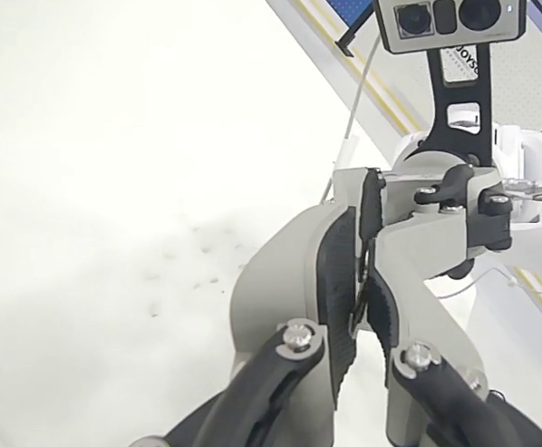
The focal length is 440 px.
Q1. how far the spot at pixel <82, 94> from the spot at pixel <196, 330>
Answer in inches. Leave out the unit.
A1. 7.4

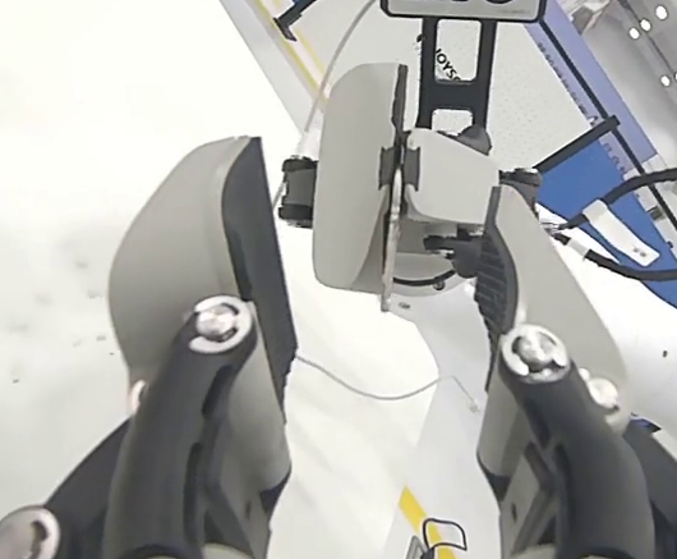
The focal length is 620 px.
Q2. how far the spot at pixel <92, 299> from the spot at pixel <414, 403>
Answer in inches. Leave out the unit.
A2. 14.8

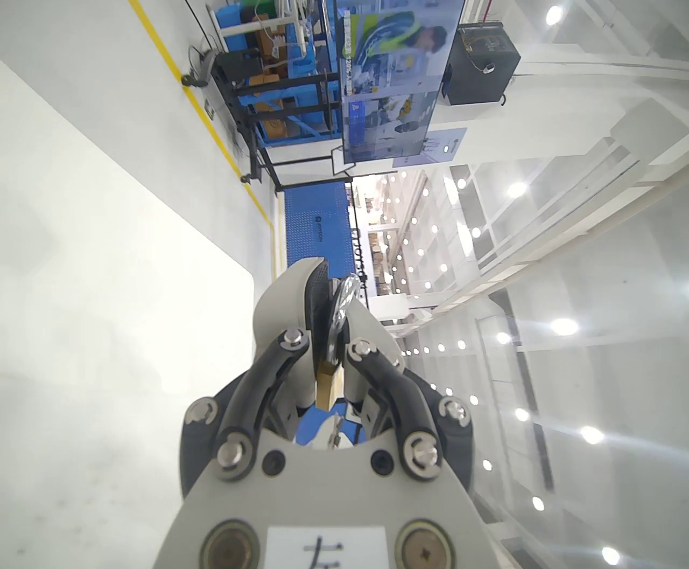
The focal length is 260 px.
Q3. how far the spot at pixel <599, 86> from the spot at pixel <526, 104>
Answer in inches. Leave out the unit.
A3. 39.9

